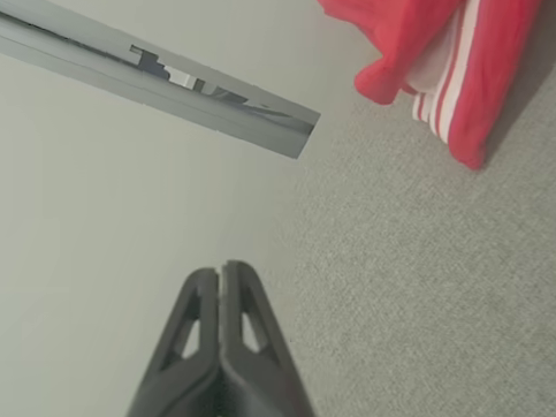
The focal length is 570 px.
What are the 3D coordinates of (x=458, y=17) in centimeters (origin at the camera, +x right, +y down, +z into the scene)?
(7.1, -7.6, 23.7)

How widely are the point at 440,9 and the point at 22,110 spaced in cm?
58.8

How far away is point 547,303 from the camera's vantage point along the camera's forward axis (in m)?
0.191

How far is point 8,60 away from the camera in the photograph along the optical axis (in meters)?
0.655

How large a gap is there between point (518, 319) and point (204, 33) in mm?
554

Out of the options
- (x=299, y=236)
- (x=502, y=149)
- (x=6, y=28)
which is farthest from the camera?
(x=6, y=28)

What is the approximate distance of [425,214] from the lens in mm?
265

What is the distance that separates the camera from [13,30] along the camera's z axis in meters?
0.639

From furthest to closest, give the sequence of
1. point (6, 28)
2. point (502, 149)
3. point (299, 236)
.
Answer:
point (6, 28), point (299, 236), point (502, 149)

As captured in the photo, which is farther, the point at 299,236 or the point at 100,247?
the point at 100,247

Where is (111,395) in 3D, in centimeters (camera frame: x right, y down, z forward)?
(-25.7, 28.8, 84.6)

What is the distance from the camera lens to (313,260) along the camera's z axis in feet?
1.146

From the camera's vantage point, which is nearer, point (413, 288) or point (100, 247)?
point (413, 288)

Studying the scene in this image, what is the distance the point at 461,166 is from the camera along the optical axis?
0.255 m

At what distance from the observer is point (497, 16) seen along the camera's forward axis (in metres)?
0.220

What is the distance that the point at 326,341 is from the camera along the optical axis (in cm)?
30.0

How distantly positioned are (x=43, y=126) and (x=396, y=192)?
0.538 meters

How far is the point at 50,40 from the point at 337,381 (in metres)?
0.553

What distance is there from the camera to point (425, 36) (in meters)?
0.232

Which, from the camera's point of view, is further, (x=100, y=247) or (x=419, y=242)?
(x=100, y=247)

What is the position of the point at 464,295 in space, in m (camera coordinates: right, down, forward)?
(0.070, 0.033, 0.224)

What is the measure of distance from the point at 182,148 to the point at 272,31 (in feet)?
0.588

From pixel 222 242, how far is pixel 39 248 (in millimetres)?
250
